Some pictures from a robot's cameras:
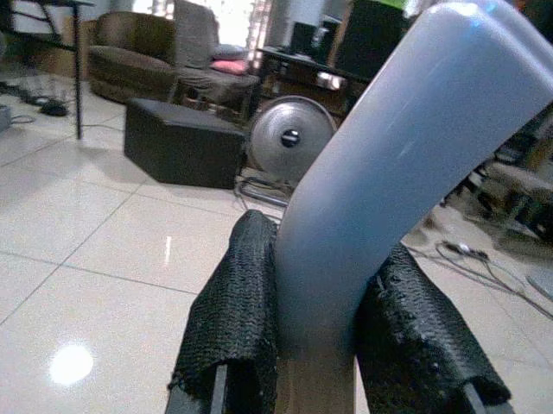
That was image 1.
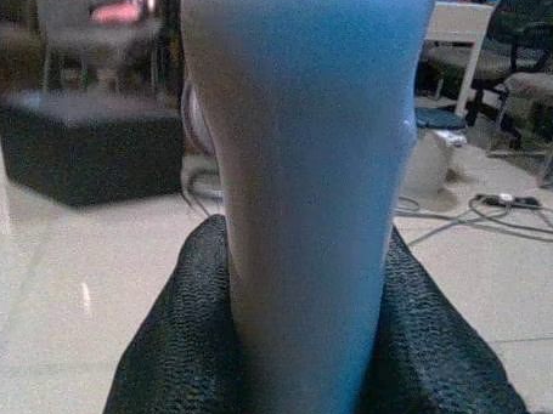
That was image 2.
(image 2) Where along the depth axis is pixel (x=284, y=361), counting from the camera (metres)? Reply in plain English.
The camera's distance to pixel (x=284, y=361) comes out to 0.061 metres.

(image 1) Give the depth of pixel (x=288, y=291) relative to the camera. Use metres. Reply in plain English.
Along the camera's viewing axis, pixel (x=288, y=291) is 0.071 metres out.

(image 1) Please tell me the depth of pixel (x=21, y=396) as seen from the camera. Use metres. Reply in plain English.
From the look of it, pixel (x=21, y=396) is 0.644 metres from the camera.

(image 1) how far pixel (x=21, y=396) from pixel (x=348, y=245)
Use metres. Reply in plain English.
Pixel (x=348, y=245) lies at a distance from pixel (x=21, y=396) of about 0.831 metres.

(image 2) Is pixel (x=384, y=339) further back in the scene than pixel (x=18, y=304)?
nope

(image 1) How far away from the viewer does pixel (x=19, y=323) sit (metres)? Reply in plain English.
The estimated depth of pixel (x=19, y=323) from the camera is 0.770 metres.

